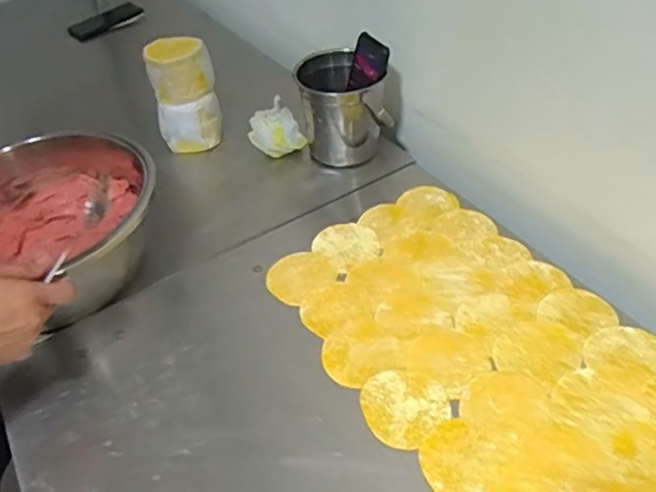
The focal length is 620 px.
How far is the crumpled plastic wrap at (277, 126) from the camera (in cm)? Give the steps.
Endpoints: (257, 110), (288, 154)
True size ≈ 8.2 cm
Apparent size = √((288 − 257)² + (154 − 110)²) = 54 px
Depth = focal length × true size ÷ apparent size = 620 × 8.2 ÷ 54 = 94.1 cm
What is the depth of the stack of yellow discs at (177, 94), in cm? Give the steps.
Endpoints: (172, 36), (198, 153)
True size ≈ 19.1 cm
Apparent size = √((198 − 172)² + (153 − 36)²) = 120 px
Depth = focal length × true size ÷ apparent size = 620 × 19.1 ÷ 120 = 98.7 cm
